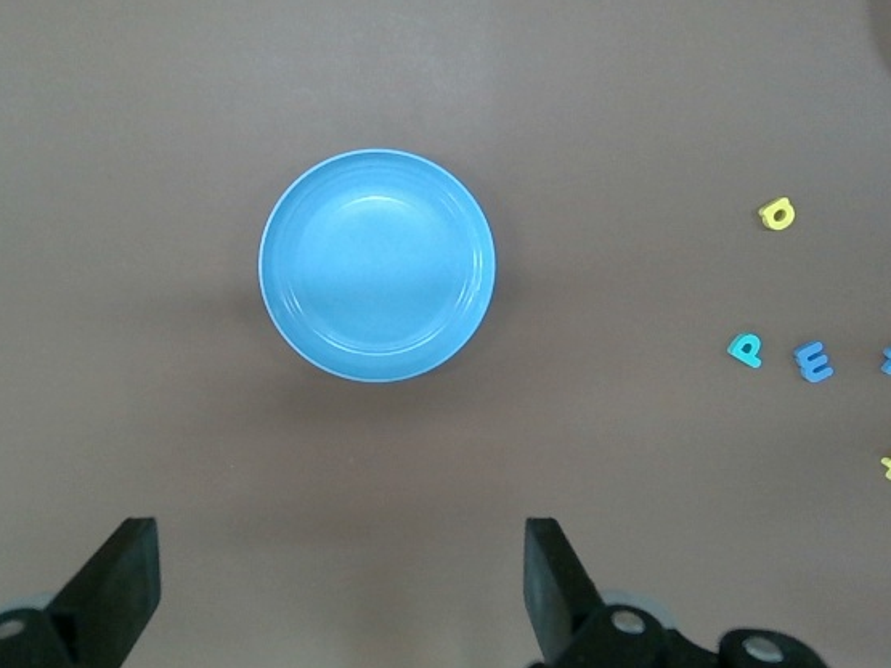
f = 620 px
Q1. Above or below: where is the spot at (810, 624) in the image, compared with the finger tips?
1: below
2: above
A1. 1

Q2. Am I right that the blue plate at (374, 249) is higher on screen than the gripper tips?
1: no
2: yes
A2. 2

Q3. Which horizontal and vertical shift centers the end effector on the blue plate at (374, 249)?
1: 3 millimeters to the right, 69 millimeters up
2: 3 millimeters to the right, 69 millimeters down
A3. 1

